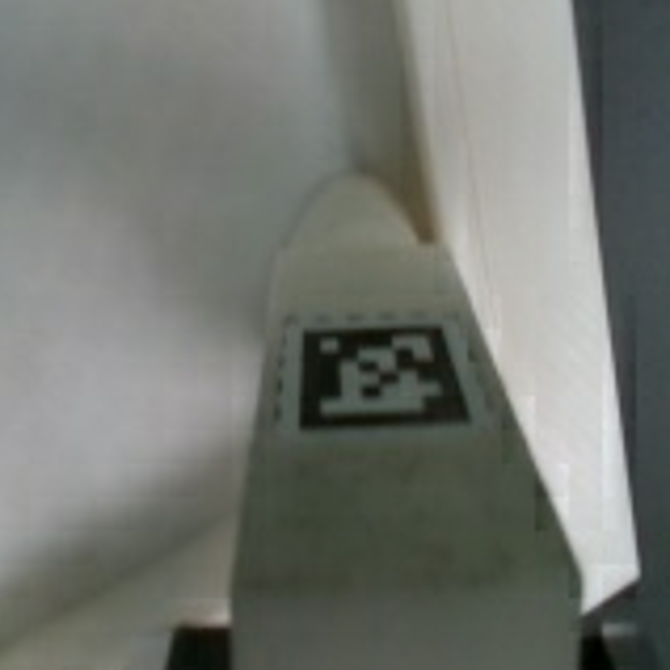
Pixel (x=444, y=292) and pixel (x=48, y=115): which one is nearer to the camera?
Answer:
pixel (x=444, y=292)
Looking at this photo, what's the depth of pixel (x=651, y=61)? Give it in millimetres.
Answer:
about 149 millimeters
If I'm looking through this camera, how far away is pixel (x=364, y=153)? Give it in millimetres.
Answer:
about 150 millimeters
For this image, determine the depth of pixel (x=2, y=545). Give it in millimetres.
Answer:
about 166 millimeters
Say whether pixel (x=663, y=448) is located less than 300 millimeters from the camera that shot this.
Answer:
yes
How far do you reckon pixel (x=48, y=115) is from pixel (x=651, y=61)? Give it in millimetres.
Answer:
about 134 millimeters
Pixel (x=179, y=162) — depth? Give it in millimetres.
Answer:
about 149 millimeters
